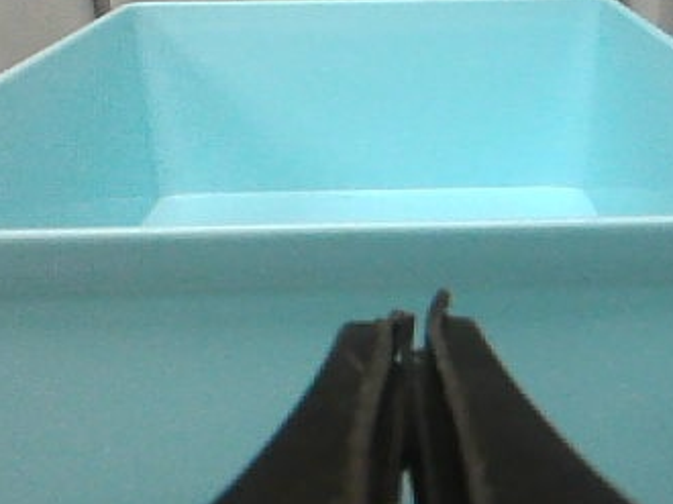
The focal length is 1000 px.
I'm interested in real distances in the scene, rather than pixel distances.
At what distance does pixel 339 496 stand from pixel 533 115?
17.21 inches

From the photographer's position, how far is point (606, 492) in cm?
7.9

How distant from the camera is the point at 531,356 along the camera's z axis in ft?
0.681

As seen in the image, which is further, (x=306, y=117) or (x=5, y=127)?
(x=306, y=117)

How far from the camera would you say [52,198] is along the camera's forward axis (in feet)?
1.237

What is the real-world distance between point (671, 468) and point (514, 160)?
302mm

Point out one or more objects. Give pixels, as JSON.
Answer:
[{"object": "blue box", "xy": [335, 315]}]

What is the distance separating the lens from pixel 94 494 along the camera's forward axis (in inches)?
9.05

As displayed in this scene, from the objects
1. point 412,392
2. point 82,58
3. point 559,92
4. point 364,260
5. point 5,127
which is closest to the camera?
point 412,392

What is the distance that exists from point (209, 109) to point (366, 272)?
32.4cm

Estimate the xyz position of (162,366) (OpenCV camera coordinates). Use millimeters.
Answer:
(-36, 23, 213)

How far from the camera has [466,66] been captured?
48.9 cm

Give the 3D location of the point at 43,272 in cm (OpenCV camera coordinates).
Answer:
(-5.8, 0.4, 20.4)

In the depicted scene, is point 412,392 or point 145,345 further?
point 145,345

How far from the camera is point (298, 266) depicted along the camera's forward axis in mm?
200

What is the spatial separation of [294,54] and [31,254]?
30.9 centimetres

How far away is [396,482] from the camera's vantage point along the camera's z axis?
0.370ft

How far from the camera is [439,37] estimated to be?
0.485 metres
